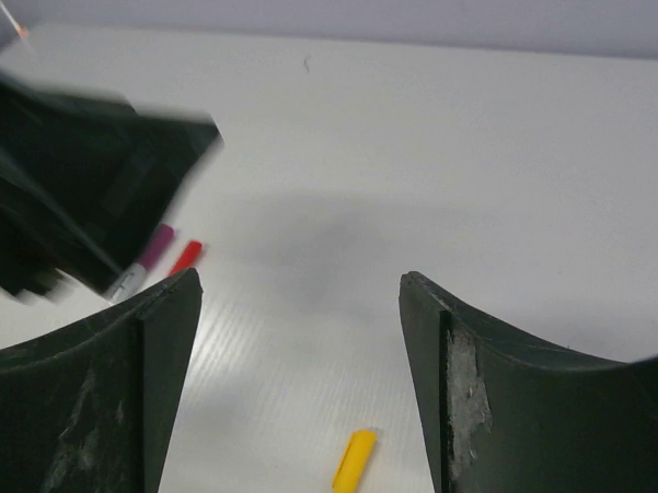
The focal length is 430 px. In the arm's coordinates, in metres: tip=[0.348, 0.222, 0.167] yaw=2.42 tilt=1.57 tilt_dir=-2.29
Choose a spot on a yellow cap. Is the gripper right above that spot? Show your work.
Yellow cap: pixel (362, 441)
Going straight down, the gripper lands at: (346, 410)
Error right in the picture: about 0.010 m
Error up in the picture: about -0.020 m
Picture right, in the arm's axes = (cos(yaw), sin(yaw)) = (cos(2.42), sin(2.42)) = (-0.751, 0.661)
Picture up, in the arm's axes = (-sin(yaw), cos(yaw)) = (-0.661, -0.751)
Move = error right * picture right + error up * picture up = 0.010 * (-0.751, 0.661) + (-0.020) * (-0.661, -0.751) = (0.006, 0.022) m
Goal = tip + move = (0.348, 0.222) + (0.006, 0.022) = (0.354, 0.244) m
Length of the move = sqrt(0.006^2 + 0.022^2) = 0.023 m
Lined up (within 0.02 m)? 0.023 >= 0.02, so no
